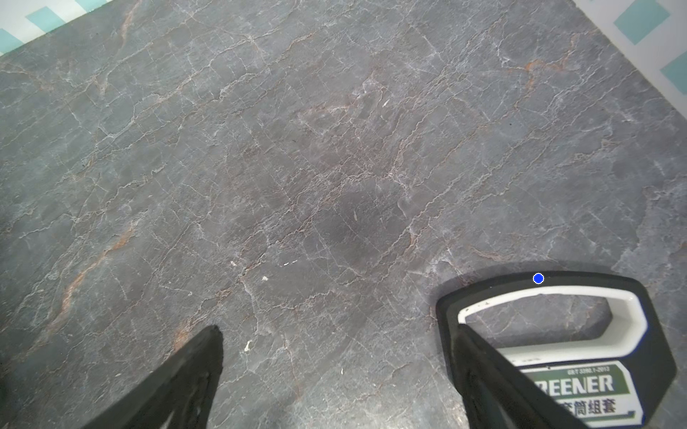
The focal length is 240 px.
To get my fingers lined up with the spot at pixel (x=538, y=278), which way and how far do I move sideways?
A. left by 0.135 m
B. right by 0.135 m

B. right by 0.135 m

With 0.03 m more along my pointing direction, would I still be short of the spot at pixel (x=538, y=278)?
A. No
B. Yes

B. Yes

